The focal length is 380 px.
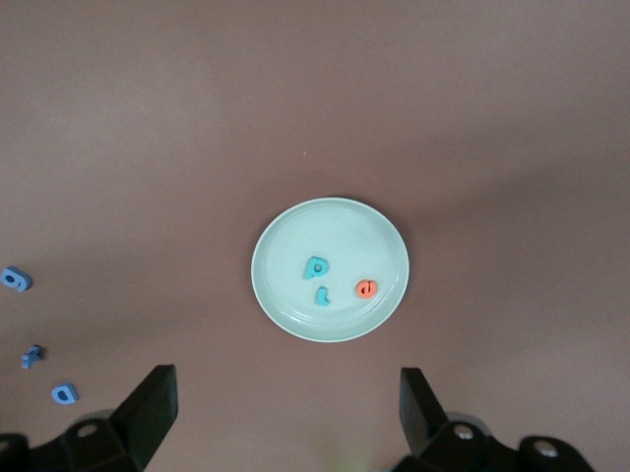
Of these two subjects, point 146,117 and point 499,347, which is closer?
point 146,117

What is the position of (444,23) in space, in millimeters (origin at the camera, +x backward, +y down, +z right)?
(-411, -234, 138)

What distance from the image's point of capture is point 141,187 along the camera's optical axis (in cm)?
46.3

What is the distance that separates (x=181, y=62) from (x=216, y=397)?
46.0cm

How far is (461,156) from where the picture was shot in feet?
1.500

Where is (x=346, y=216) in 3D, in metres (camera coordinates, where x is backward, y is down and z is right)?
(-0.474, -0.026, 0.036)

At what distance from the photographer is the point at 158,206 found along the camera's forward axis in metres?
0.472

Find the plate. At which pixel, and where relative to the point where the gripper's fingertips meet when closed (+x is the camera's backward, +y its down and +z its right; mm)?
[345,221], offset (-313, -80, 45)

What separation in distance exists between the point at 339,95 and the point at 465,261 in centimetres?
26.6

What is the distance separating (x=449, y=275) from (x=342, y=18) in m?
0.340

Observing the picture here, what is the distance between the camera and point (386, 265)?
49.4cm

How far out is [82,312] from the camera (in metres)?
0.517

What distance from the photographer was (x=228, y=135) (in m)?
0.445

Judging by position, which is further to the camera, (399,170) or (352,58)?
(399,170)

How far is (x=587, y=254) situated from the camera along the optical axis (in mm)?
498

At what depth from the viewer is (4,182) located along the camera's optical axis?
459mm

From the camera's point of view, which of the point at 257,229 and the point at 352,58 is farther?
the point at 257,229

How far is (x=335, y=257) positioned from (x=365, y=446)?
0.333 m
